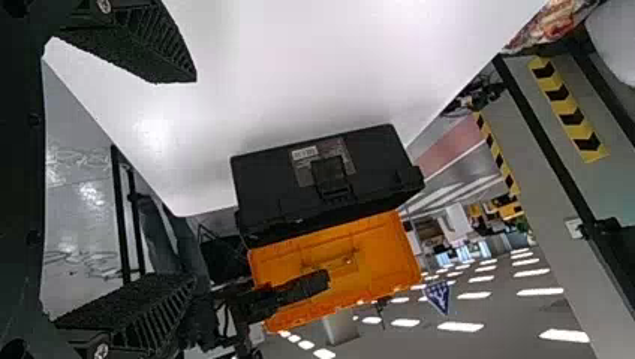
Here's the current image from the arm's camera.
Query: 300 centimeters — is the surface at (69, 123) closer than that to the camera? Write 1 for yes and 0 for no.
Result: 1
